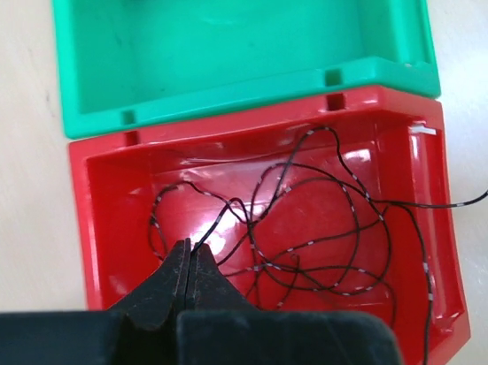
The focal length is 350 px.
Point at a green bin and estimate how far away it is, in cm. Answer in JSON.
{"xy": [213, 46], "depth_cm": 22.7}
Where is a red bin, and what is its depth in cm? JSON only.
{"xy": [98, 223], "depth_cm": 16.8}
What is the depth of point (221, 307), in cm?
7.9
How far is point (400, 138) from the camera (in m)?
0.169
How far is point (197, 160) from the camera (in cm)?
21.8
